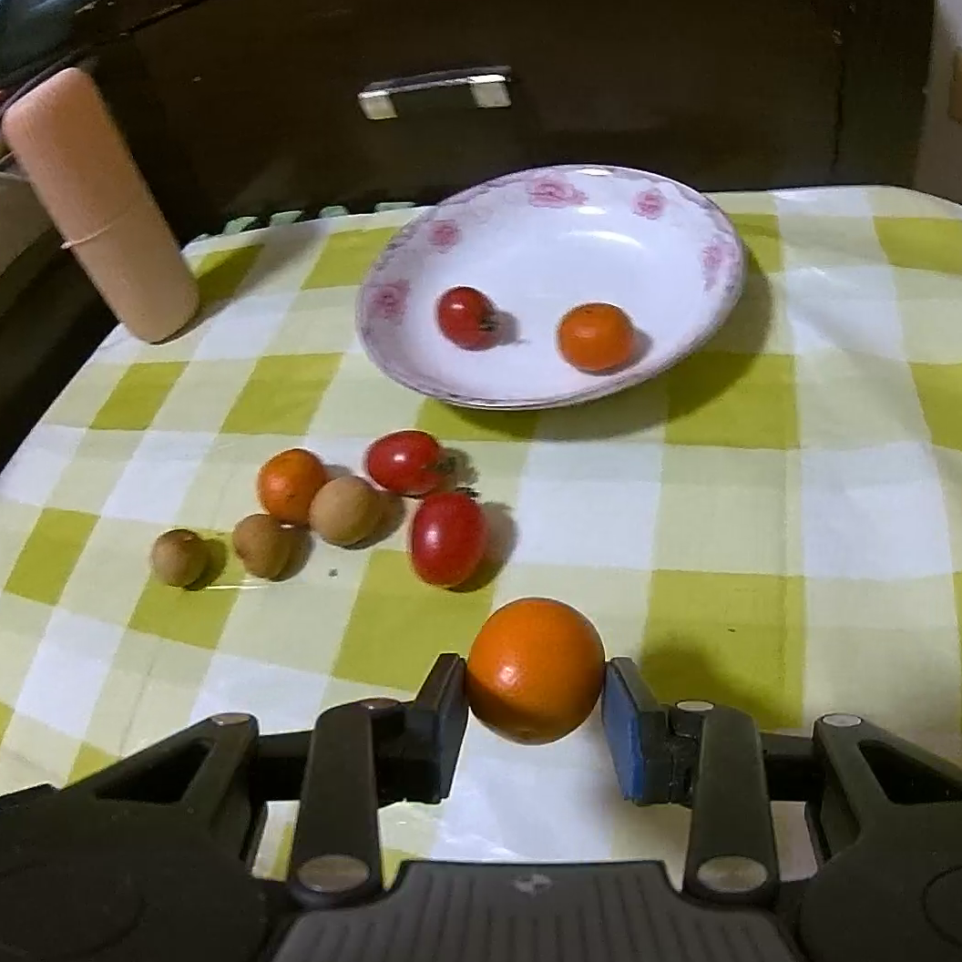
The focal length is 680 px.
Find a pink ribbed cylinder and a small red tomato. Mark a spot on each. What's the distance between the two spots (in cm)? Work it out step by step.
Pink ribbed cylinder: at (98, 211), depth ≈ 30.2 cm
Small red tomato: at (465, 318), depth ≈ 30.4 cm
Difference in the image plane ≈ 23.2 cm
Depth difference = 30.4 − 30.2 = 0.2 cm
Distance = √(difference in the image plane² + depth difference²) = √(23.2² + 0.2²) = 23.2 cm
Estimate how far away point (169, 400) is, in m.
0.354
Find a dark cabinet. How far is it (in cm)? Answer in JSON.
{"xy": [618, 20], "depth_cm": 28.7}
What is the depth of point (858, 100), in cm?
28.3
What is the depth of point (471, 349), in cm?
31.8
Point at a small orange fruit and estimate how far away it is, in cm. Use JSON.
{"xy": [595, 336], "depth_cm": 27.9}
